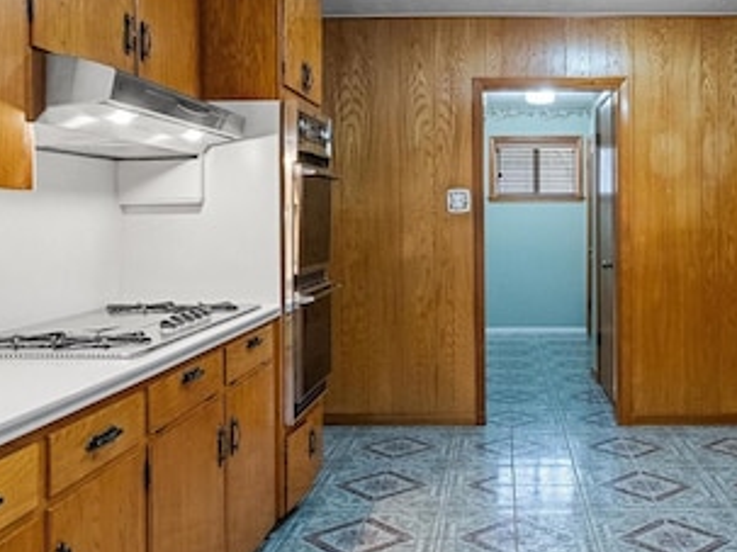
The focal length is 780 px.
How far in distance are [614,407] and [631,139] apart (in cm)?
164

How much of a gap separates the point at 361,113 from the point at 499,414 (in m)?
2.03

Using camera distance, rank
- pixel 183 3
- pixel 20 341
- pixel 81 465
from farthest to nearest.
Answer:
pixel 183 3 → pixel 20 341 → pixel 81 465

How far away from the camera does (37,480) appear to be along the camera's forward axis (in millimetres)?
1577

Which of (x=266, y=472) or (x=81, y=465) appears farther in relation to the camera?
(x=266, y=472)

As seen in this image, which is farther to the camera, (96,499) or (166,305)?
(166,305)

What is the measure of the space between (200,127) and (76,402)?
1138 millimetres

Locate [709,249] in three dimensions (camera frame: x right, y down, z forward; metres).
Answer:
(1.99, -0.15, 4.30)

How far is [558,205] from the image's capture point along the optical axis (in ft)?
24.6

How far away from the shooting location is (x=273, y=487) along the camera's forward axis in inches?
121

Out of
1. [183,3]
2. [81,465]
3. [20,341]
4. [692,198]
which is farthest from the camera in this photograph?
[692,198]

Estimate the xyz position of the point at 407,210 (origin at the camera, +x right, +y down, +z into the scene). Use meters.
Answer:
(0.25, -0.39, 4.57)

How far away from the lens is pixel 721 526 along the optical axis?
2982 millimetres

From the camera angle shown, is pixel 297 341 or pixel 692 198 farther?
pixel 692 198

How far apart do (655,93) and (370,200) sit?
1769mm

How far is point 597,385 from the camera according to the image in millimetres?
5485

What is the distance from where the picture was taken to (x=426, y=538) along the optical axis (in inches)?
121

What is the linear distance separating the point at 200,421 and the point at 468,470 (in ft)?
6.02

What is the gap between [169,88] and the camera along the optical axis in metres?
2.56

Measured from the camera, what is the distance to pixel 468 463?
12.9 ft

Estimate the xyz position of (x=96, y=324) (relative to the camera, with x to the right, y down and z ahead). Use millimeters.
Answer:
(-827, 143, 2612)

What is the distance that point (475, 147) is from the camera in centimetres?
443

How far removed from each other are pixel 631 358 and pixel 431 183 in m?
1.55
